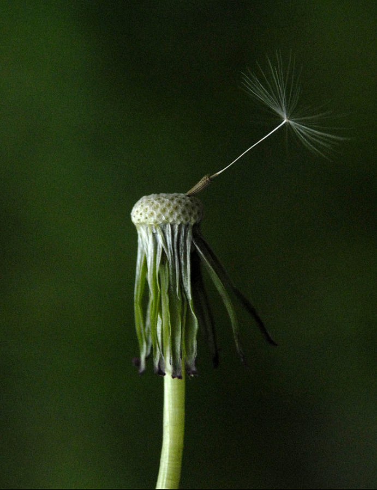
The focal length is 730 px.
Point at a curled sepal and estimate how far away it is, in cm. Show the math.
Pixel: (223, 292)
Endpoints: (196, 233), (272, 344)
Size in the image = √((272 - 196)² + (344 - 233)²) = 135 px
Real size ≈ 1.3 cm
Depth = focal length × real size / size in the image = 730 × 1.3 / 135 = 7.0 cm
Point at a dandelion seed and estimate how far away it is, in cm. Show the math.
Pixel: (283, 106)
Endpoints: (193, 195), (299, 73)
Size in the image = √((299 - 193)² + (195 - 73)²) = 162 px
Real size ≈ 1.7 cm
Depth = focal length × real size / size in the image = 730 × 1.7 / 162 = 7.7 cm
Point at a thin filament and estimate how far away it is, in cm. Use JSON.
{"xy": [250, 148], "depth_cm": 6.9}
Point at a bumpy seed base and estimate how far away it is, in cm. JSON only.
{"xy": [167, 209], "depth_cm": 6.9}
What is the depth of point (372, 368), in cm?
8.2
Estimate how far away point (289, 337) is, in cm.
8.3
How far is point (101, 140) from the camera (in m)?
0.08
